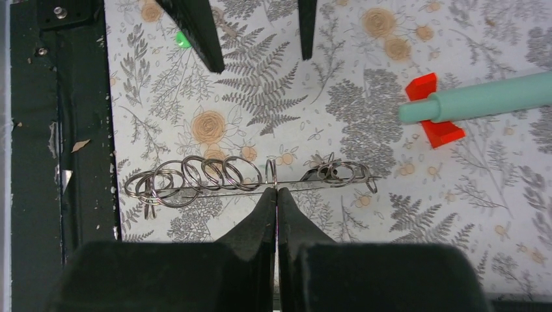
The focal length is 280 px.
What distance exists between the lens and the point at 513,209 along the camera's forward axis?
0.291 m

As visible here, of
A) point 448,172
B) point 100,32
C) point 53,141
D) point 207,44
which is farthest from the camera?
point 100,32

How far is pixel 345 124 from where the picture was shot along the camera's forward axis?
1.040 feet

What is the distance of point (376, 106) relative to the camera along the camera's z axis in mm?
319

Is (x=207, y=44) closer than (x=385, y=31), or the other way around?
(x=207, y=44)

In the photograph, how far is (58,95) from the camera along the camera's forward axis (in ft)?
1.122

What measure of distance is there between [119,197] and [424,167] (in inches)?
13.43

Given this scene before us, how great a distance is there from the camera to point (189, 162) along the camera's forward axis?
0.321 metres

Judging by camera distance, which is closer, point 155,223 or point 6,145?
point 155,223

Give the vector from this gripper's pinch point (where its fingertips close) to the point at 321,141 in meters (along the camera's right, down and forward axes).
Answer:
(0.048, -0.038, 0.166)

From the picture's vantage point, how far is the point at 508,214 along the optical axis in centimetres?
29.0

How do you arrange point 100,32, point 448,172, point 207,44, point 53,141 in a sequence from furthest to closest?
point 100,32
point 53,141
point 448,172
point 207,44

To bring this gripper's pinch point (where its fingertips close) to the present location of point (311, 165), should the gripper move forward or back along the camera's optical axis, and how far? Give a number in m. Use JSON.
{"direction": "forward", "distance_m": 0.162}

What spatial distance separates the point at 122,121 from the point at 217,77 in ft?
0.409

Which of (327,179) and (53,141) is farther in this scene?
(53,141)

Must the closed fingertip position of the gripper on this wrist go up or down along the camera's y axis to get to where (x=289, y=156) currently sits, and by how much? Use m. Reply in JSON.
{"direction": "up", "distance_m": 0.021}

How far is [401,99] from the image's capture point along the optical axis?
318 mm

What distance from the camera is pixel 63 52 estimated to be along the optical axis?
35.2 cm

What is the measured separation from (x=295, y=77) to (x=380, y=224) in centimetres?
19.0

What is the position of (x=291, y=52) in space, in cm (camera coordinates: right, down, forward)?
(1.6, -12.7, 33.6)

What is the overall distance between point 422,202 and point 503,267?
0.327ft

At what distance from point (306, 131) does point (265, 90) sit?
69 millimetres

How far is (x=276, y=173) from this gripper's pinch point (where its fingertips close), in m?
0.162

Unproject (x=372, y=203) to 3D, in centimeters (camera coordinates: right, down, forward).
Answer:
(10.0, 4.7, 30.0)

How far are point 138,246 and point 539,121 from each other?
409 mm

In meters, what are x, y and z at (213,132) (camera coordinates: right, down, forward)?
(-0.075, -0.031, 0.325)

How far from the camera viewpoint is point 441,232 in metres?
0.291
